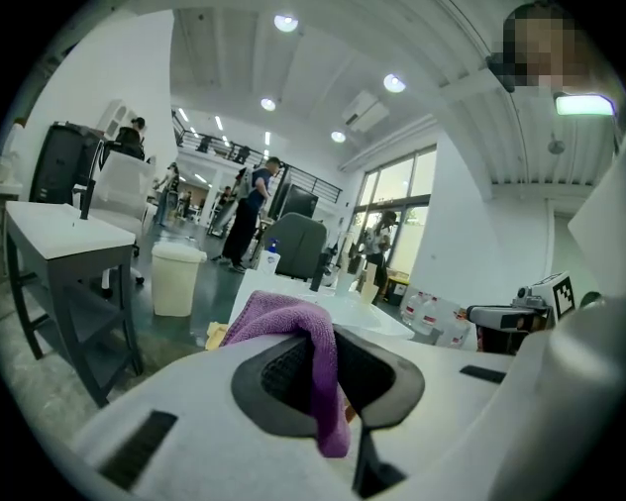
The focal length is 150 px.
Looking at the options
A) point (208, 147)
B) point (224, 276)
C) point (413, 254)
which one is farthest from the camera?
point (208, 147)

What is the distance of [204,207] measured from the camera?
5125mm

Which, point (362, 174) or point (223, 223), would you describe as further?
point (362, 174)

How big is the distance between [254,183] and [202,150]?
6.119 m

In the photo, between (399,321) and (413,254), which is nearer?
(399,321)

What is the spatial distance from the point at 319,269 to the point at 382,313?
35.2 centimetres

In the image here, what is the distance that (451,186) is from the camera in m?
2.256

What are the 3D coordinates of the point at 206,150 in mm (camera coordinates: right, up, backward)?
(-4562, 4217, -4950)

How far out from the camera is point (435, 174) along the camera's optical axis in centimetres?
264.2

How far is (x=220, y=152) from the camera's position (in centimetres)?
524.4

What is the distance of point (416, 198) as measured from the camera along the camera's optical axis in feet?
10.901

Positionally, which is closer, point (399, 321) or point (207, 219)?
point (399, 321)

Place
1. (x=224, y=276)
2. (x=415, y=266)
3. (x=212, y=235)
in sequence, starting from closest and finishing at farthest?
(x=224, y=276)
(x=415, y=266)
(x=212, y=235)

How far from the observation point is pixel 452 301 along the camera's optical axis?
6.130ft

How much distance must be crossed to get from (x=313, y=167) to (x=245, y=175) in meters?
5.382

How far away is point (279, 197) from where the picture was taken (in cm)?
124.5

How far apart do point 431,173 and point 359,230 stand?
9.754 ft

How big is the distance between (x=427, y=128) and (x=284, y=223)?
195.52 inches

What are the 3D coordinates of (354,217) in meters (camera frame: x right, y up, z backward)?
(1.659, 1.351, -5.855)

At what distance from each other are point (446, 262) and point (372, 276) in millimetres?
2598

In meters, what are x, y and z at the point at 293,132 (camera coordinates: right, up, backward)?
(-0.872, 5.077, -5.435)

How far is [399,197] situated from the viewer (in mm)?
3956

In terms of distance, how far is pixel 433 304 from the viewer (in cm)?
162.1
